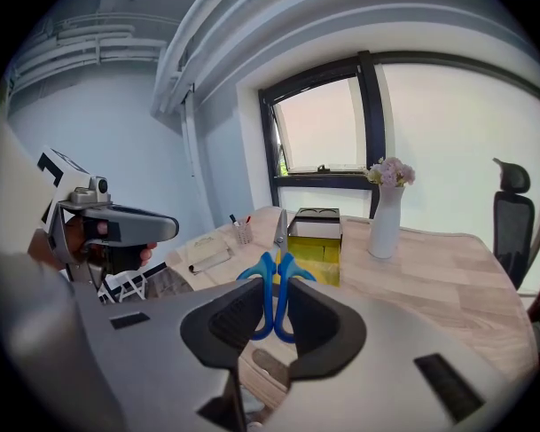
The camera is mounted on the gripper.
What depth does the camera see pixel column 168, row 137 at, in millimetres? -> I'd estimate 1329 mm.
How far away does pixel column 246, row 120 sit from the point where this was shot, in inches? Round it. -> That's 39 in.
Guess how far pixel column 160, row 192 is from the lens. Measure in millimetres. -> Its depth is about 1389 mm.
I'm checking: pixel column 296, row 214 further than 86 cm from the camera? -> No
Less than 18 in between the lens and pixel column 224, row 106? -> No
